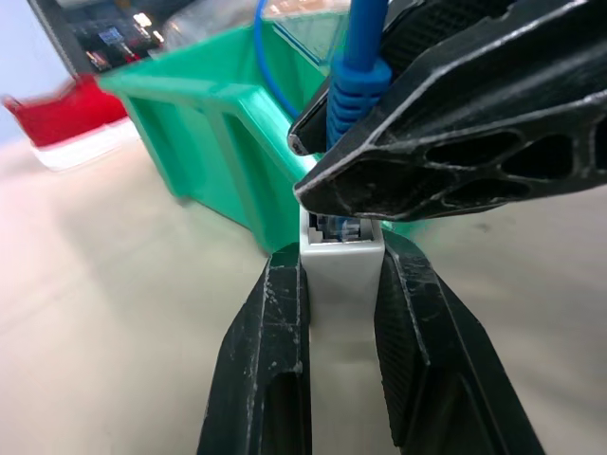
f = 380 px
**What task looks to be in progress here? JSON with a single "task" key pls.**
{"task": "plugging a blue cable into, or unplugging it from, a small white connector block"}

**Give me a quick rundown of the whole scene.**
Two black gripper fingers hold a small white connector block upright, while another black gripper coming in from the upper right holds a blue cable at its top. Behind them a green plastic bin sits on a pale tabletop, with a blurry red container further back on the left.

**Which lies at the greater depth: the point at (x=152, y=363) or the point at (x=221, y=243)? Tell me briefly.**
The point at (x=221, y=243).

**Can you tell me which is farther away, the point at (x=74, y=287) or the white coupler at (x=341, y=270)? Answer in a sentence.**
The point at (x=74, y=287) is more distant.

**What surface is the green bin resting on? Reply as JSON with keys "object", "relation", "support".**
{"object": "green bin", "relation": "on", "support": "pale tabletop"}

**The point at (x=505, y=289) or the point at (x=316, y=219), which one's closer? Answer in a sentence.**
The point at (x=316, y=219) is closest.

